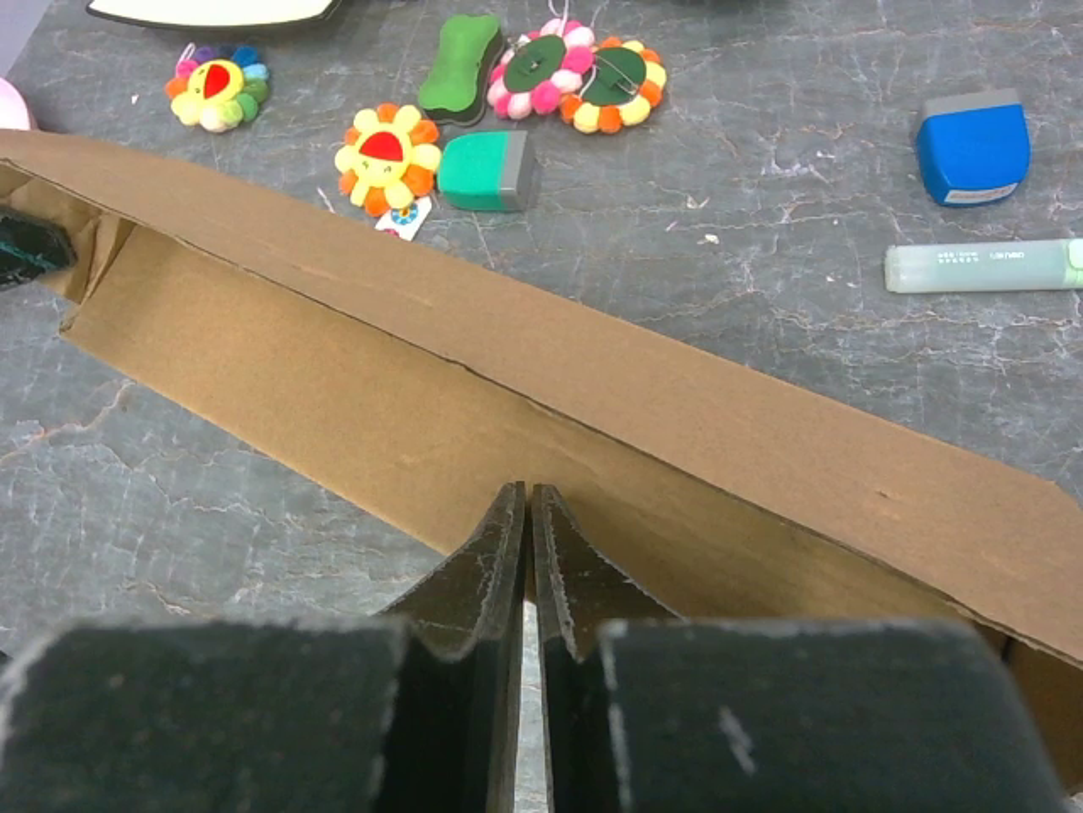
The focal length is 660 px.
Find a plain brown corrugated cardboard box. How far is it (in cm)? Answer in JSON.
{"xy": [403, 373], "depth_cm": 16.6}
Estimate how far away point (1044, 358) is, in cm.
29.9
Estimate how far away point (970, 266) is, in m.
0.30
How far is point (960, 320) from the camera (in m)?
0.31
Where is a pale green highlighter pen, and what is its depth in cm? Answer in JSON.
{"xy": [1039, 263], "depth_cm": 29.8}
